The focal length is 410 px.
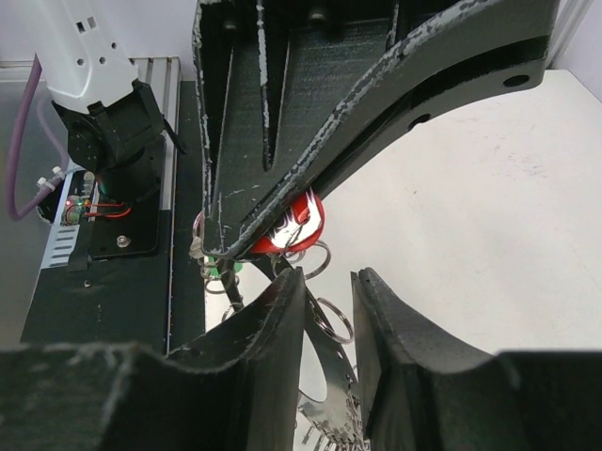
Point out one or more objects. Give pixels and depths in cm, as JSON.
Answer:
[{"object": "red tag", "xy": [294, 221], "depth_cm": 13.5}]

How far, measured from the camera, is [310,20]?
0.12 metres

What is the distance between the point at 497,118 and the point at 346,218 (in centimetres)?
35.0

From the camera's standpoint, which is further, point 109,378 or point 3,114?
point 3,114

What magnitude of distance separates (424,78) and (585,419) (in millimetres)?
101

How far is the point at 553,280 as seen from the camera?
0.45 m

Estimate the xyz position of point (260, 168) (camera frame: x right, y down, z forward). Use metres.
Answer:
(-0.013, -0.018, 0.132)

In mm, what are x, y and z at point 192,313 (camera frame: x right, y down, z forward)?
(-110, 89, 421)

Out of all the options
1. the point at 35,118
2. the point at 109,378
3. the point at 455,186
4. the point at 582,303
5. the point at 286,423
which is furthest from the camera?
the point at 35,118

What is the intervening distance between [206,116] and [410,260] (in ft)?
1.23

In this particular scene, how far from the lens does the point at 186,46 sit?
704 mm

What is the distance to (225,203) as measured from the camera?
0.449ft

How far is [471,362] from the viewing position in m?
0.06

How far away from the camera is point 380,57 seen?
4.56 inches

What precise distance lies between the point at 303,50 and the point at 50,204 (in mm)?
476

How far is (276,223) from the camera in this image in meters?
0.14

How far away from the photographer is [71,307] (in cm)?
41.4

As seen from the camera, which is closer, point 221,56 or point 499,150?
point 221,56
